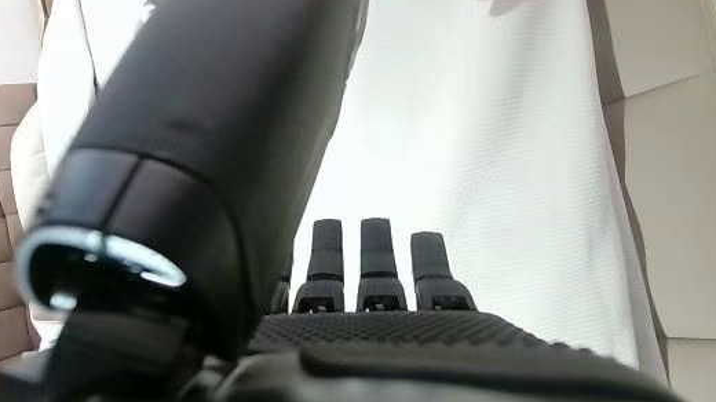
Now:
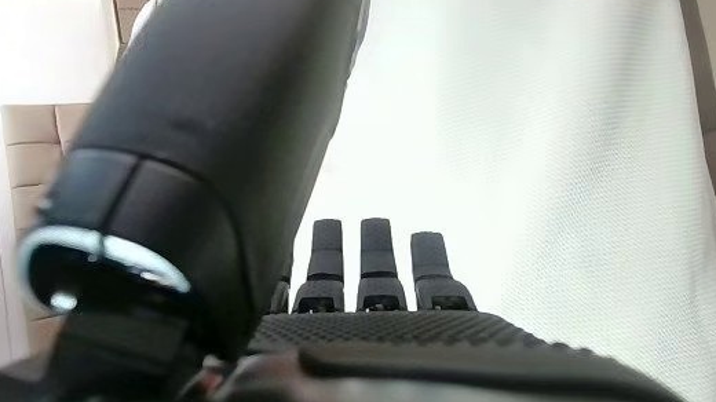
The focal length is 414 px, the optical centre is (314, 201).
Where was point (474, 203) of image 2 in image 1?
[397, 181]
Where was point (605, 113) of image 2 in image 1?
[512, 92]
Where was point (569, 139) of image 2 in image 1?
[480, 118]
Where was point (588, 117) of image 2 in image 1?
[497, 97]
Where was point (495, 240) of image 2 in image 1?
[416, 216]
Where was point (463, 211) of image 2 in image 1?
[387, 190]
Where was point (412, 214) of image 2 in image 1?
[341, 194]
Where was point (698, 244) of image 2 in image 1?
[596, 212]
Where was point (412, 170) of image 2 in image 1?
[340, 151]
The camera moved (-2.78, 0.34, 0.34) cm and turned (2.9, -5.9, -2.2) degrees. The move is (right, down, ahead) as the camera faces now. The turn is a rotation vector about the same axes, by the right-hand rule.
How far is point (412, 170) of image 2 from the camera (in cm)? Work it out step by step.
Match in image 1: (340, 151)
Lens distortion: small
With the camera's turn undone = (340, 151) rotated by (-2.9, 5.9, 2.2) degrees = (385, 174)
Parallax in x = 385 - 412 = -27 px
Pixels from centre = 385 - 314 = 71 px
Depth = (focal length * move right - pixels from centre * move ahead) / parallax = (414 * (-2.78) - 71 * 0.34) / (-27) = (-1150.92 - 24.14) / (-27) = -1175.06 / (-27) = 43.5 cm
